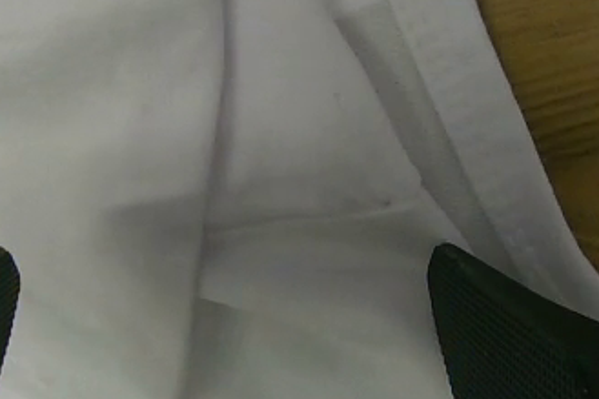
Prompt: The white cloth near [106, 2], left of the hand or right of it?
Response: Left.

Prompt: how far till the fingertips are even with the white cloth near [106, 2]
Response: About 0.045 m.

